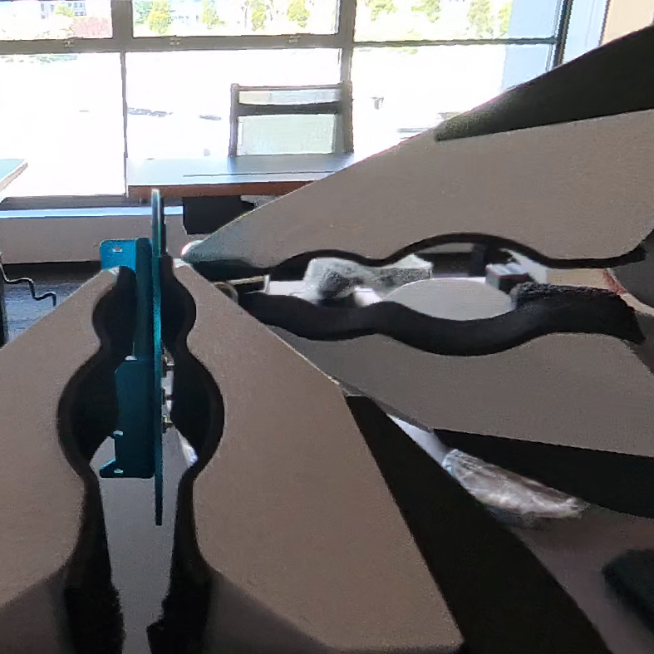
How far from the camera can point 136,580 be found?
1.269 feet

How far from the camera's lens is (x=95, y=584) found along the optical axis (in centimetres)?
7.1

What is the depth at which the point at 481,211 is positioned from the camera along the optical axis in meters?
0.137

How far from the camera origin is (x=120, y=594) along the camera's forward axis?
14.68 inches
